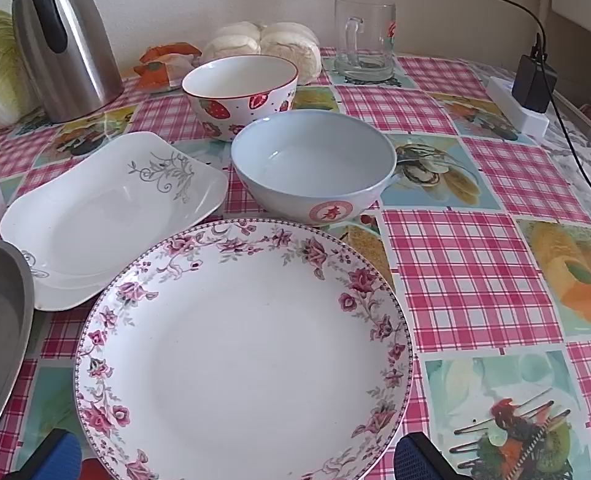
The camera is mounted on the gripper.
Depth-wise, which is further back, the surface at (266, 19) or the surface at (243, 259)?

The surface at (266, 19), by depth.

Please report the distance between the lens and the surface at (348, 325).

Looks like 0.213 m.

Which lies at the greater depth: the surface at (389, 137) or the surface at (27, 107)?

The surface at (27, 107) is farther.

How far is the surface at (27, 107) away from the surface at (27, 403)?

I'd say 0.524 m.

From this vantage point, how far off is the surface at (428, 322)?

I'd estimate 0.224 m.

